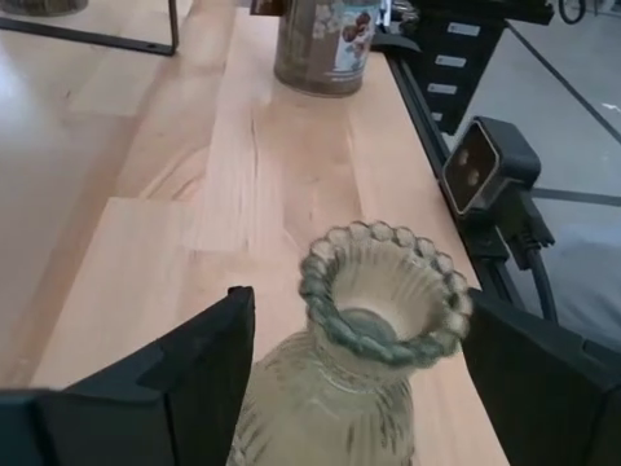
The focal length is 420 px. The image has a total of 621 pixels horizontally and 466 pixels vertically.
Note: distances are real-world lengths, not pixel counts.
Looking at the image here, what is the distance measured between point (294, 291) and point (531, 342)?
133 mm

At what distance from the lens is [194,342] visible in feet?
0.243

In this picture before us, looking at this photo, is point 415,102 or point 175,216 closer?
point 175,216

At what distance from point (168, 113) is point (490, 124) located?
0.676 ft

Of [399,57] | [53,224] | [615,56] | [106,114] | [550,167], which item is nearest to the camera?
[53,224]

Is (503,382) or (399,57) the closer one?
(503,382)

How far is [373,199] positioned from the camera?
25.5 centimetres

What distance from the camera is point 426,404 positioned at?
168 mm

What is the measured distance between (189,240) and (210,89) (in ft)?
0.507

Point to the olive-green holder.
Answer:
(377,325)

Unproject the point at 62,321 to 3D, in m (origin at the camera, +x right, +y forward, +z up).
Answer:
(-0.101, 0.171, -0.036)

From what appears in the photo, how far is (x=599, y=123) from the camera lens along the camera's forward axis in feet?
7.301

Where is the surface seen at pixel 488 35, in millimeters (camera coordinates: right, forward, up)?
(253, 588, 281)

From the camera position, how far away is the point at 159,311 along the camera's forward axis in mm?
180

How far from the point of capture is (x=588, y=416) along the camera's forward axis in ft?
0.200

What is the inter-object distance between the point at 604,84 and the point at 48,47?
323.1 centimetres

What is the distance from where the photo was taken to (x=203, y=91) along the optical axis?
31.5 cm

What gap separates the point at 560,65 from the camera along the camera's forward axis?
2751mm
